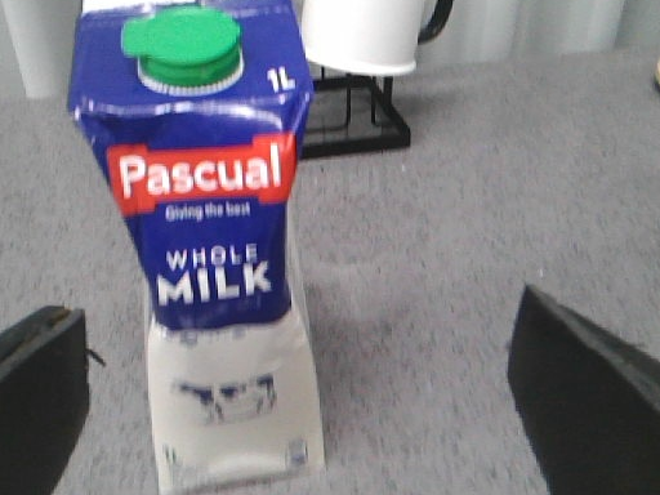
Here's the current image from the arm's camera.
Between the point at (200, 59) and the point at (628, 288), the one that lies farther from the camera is the point at (628, 288).
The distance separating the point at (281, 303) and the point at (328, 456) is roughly 11.8 centimetres.
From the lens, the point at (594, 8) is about 70.0 centimetres away.
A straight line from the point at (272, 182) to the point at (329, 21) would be 28.6 centimetres long.
